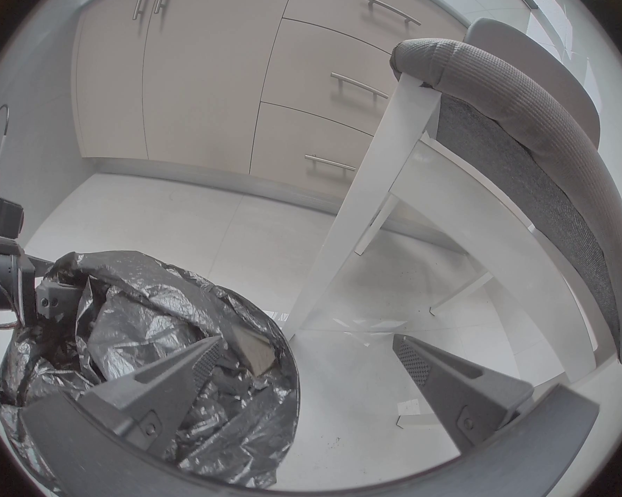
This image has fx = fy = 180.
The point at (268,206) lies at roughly 632 millimetres from the camera.
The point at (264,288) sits 422 millimetres from the camera.
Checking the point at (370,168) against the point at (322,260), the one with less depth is the point at (370,168).
